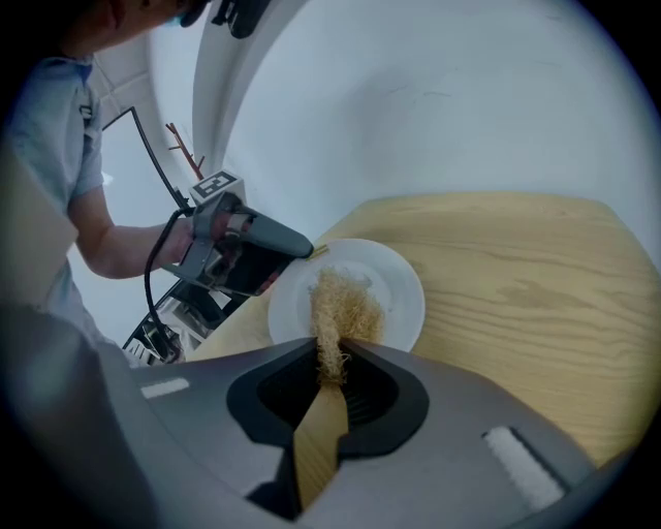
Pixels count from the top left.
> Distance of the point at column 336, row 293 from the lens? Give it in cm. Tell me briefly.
In this image, the depth of the point at column 336, row 293 is roughly 12.2 centimeters.
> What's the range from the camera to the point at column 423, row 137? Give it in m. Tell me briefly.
The z-distance from the camera to the point at column 423, row 137 is 0.241 meters.
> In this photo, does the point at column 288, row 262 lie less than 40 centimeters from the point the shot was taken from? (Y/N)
Y.
